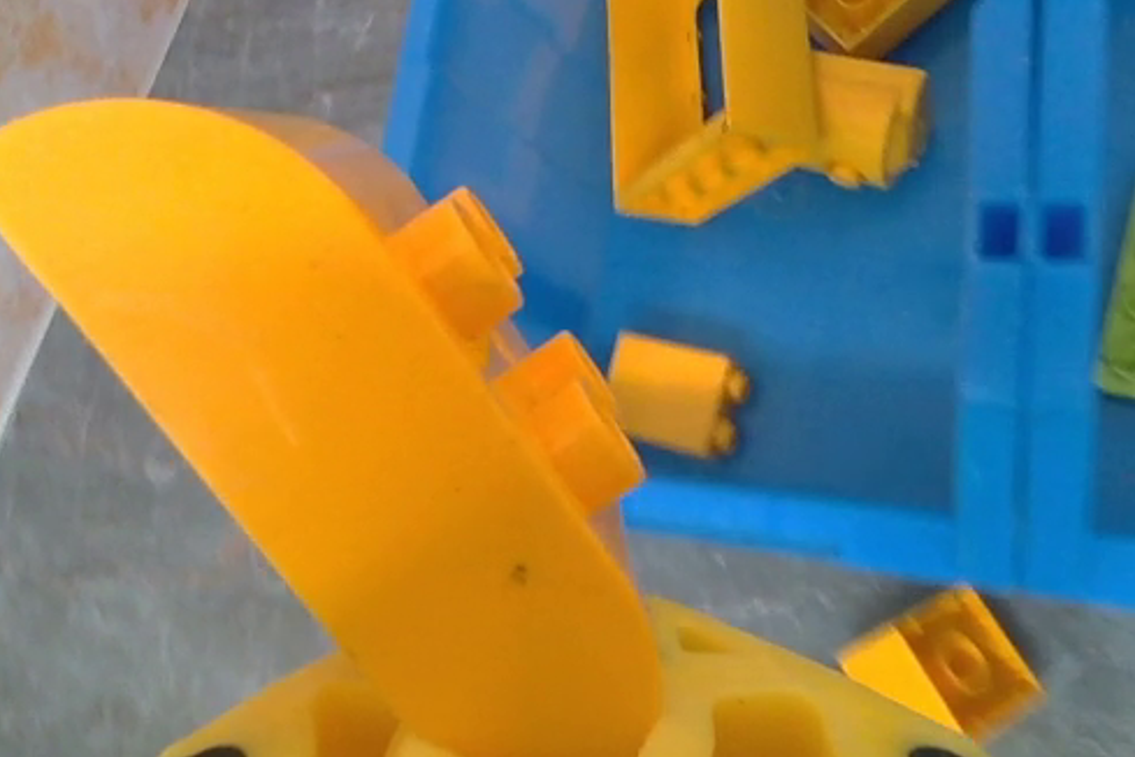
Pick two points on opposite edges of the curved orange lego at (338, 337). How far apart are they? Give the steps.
Actual size ≈ 5.6 cm
Edge pixels: (142, 99), (654, 721)
Apparent size = √((654 - 142)² + (721 - 99)²) = 806 px
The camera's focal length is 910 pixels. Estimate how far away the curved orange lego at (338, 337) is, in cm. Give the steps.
Depth = focal length × actual size / apparent size = 910 × 5.6 / 806 = 6.3 cm
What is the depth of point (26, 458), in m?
0.441
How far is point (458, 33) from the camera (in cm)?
24.6
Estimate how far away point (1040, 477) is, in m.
0.171
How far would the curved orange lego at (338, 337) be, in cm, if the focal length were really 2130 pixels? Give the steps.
Depth = focal length × actual size / apparent size = 2130 × 5.6 / 806 = 14.8 cm
